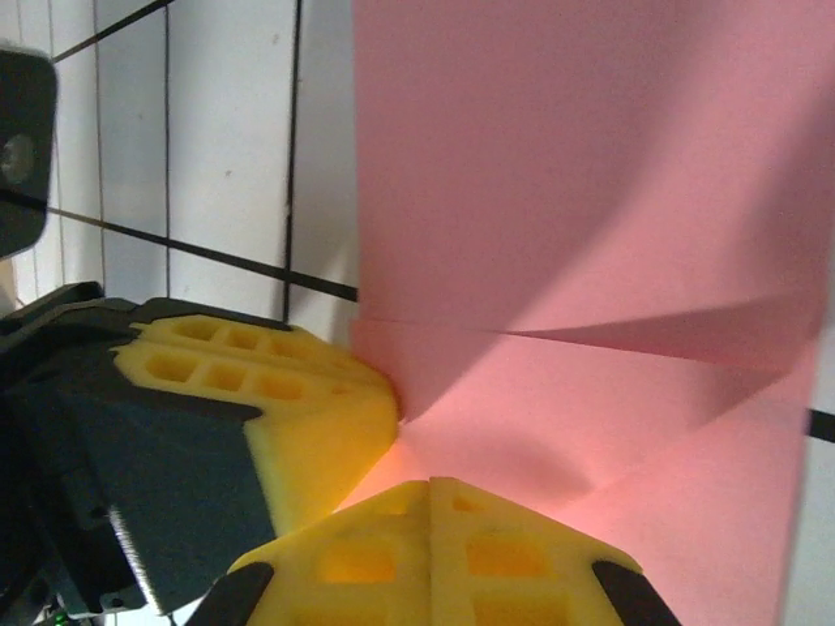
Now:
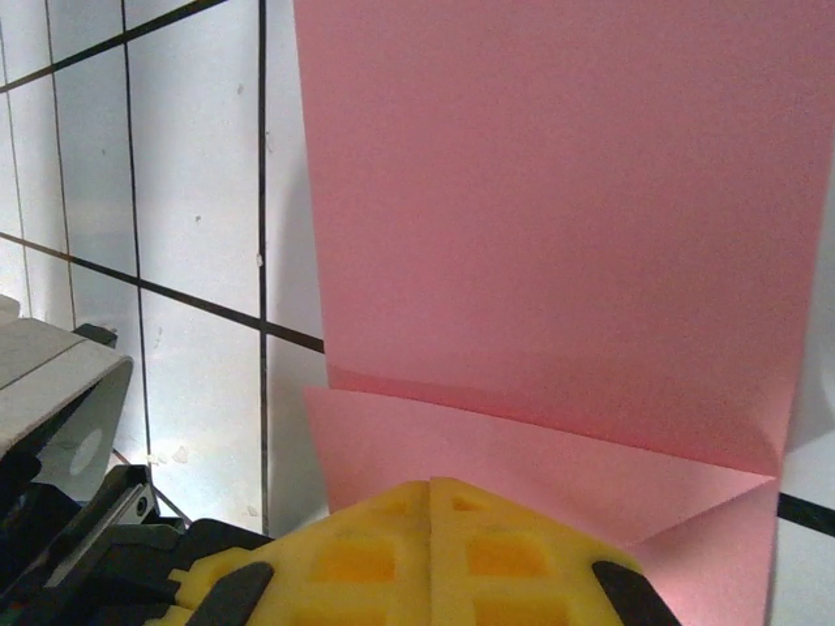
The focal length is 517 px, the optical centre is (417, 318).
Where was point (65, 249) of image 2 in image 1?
[99, 216]
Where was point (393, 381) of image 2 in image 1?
[414, 321]
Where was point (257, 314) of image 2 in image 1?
[282, 264]
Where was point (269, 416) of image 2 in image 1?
hidden
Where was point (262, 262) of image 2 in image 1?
[290, 212]
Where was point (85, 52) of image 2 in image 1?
[128, 19]
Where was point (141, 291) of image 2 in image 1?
[170, 251]
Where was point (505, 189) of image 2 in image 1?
[536, 115]
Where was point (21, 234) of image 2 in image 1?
[58, 204]
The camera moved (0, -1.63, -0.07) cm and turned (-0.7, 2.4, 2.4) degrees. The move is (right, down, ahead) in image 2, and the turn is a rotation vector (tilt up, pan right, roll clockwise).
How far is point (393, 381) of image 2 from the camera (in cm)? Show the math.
Same point in image 1: (414, 321)
Lens distortion: small
Corrected for the turn = (414, 321) rotated by (0.7, -2.4, -2.4) degrees = (392, 315)
Parallax in y = 315 - 381 = -66 px
Pixels from centre = 315 - 318 = -3 px
Depth = (focal length * move down - pixels from centre * move ahead) / parallax = (517 * (-1.63) - (-3) * (-0.07)) / (-66) = (-842.71 - 0.21) / (-66) = -842.92 / (-66) = 12.8 cm
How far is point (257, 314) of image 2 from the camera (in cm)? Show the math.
Same point in image 1: (282, 264)
Lens distortion: small
Corrected for the turn = (282, 264) rotated by (0.7, -2.4, -2.4) degrees = (256, 263)
Parallax in y = 263 - 314 = -51 px
Pixels from centre = 263 - 318 = -55 px
Depth = (focal length * move down - pixels from centre * move ahead) / parallax = (517 * (-1.63) - (-55) * (-0.07)) / (-51) = (-842.71 - 3.85) / (-51) = -846.56 / (-51) = 16.6 cm
